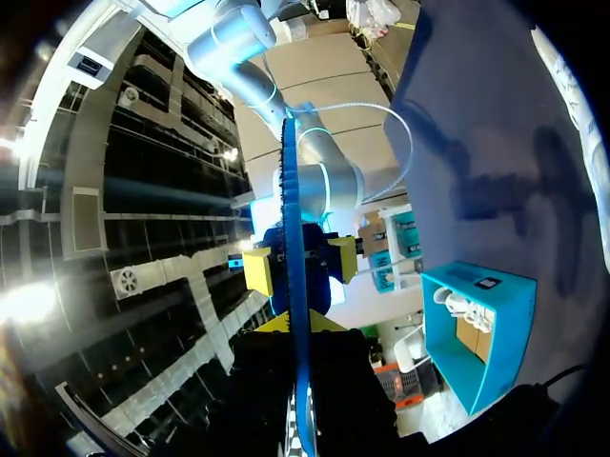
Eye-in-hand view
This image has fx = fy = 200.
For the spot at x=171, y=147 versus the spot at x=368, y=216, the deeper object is the spot at x=171, y=147.
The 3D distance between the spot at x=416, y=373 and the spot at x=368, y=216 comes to 253 centimeters.
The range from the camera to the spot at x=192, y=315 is 408 centimeters.
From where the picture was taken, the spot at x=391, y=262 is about 170 centimeters away.
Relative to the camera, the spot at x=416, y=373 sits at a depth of 210 centimeters.
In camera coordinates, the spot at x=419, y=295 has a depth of 222 centimeters.
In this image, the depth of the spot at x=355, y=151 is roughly 196 centimeters.
